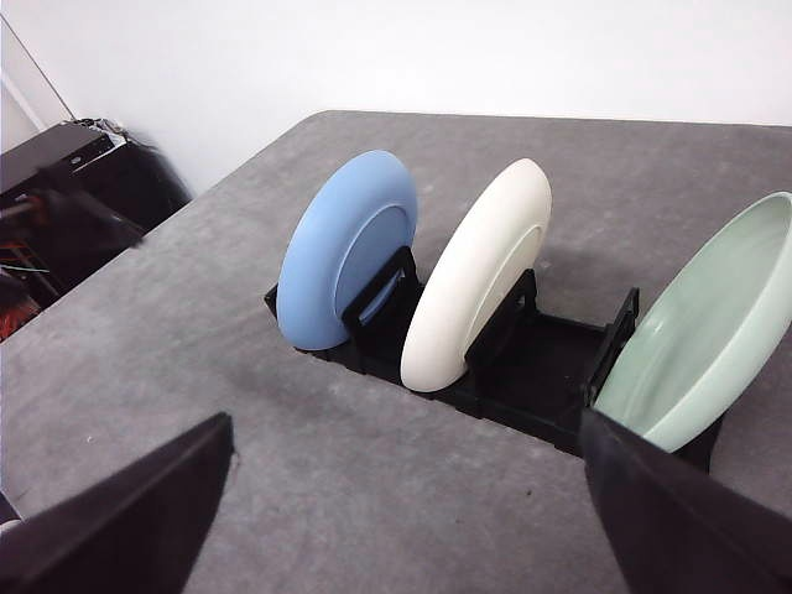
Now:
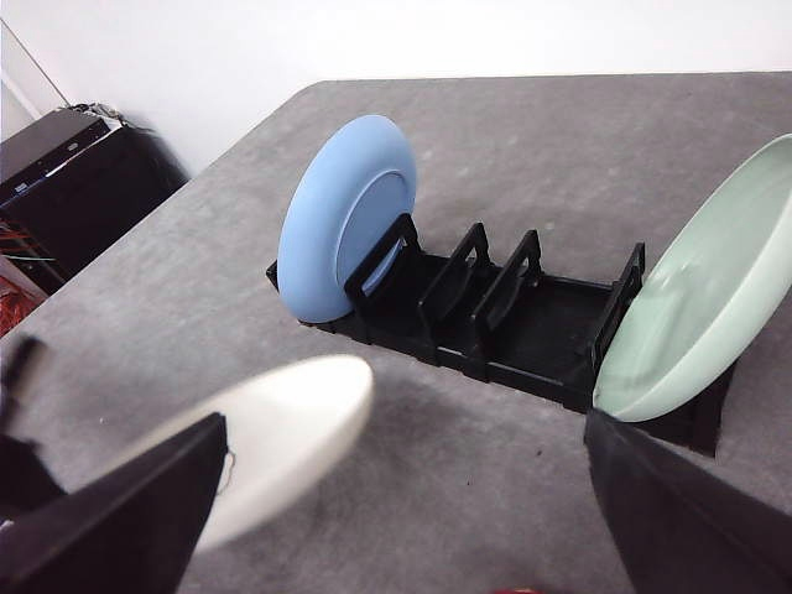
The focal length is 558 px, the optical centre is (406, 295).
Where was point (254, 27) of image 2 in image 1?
[264, 55]
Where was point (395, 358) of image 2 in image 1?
[388, 389]
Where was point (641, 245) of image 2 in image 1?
[635, 290]
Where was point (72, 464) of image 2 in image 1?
[58, 482]
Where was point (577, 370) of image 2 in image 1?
[569, 410]
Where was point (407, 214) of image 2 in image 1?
[407, 247]
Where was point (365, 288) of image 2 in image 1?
[362, 318]
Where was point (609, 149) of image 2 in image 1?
[606, 192]
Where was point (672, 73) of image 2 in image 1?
[669, 122]
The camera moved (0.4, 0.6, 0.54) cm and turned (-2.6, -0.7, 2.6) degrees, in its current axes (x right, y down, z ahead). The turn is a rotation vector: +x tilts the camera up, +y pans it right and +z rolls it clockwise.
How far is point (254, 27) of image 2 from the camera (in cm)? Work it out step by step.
In image 1: (264, 55)
Lens distortion: small
Corrected for the turn = (264, 55) rotated by (2.6, 0.7, -2.6) degrees = (257, 32)
Parallax in y = 32 - 27 = 5 px, too small to triangulate
Estimated depth ≈ 105.8 cm
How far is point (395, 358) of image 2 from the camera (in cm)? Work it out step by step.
In image 1: (388, 389)
Lens distortion: small
Corrected for the turn = (388, 389) rotated by (2.6, 0.7, -2.6) degrees = (399, 364)
Parallax in y = 364 - 358 = 6 px, too small to triangulate
Estimated depth ≈ 51.5 cm
